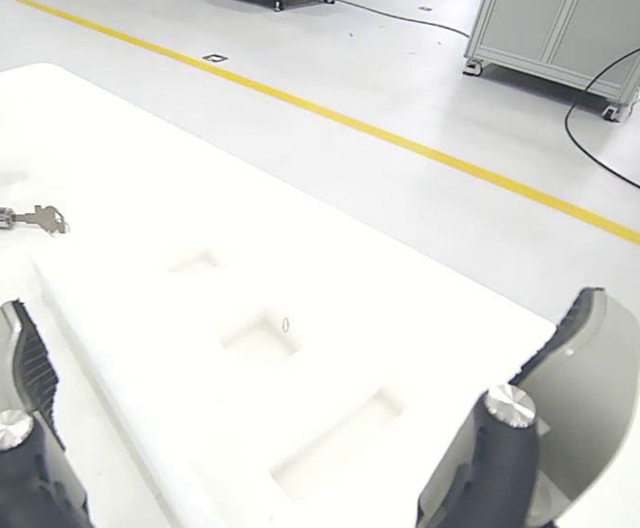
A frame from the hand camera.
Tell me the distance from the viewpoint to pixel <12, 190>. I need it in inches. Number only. 17.0
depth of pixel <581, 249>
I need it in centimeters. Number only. 163.8
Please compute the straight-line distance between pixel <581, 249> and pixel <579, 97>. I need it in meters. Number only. 1.717
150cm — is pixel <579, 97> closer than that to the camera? No.
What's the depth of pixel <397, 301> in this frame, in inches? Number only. 13.4
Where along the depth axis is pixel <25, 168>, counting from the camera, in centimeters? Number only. 46.1
